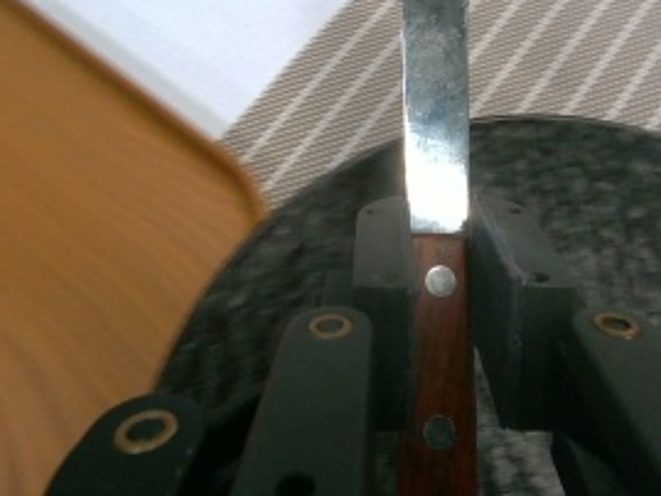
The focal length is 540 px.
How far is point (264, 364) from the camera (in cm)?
14.0
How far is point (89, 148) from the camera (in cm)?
17.8
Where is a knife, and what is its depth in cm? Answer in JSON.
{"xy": [438, 435], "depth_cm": 8.7}
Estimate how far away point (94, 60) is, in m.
0.181
